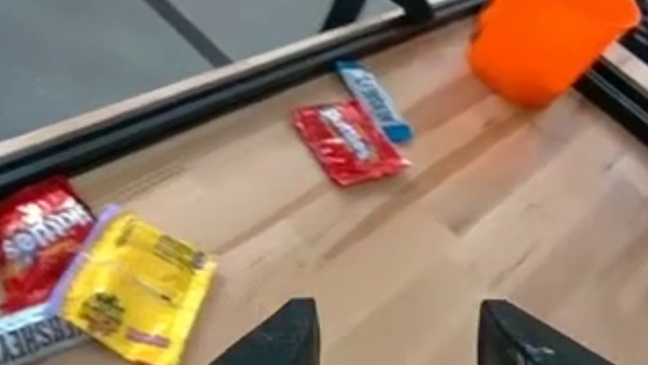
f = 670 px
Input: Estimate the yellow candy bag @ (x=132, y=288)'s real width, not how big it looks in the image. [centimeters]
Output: 7.1 cm
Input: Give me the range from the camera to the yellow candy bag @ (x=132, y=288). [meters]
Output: 0.363 m
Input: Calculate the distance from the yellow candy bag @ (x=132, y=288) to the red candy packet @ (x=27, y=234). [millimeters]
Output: 63 mm
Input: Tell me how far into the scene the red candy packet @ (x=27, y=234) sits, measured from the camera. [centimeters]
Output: 35.7 cm
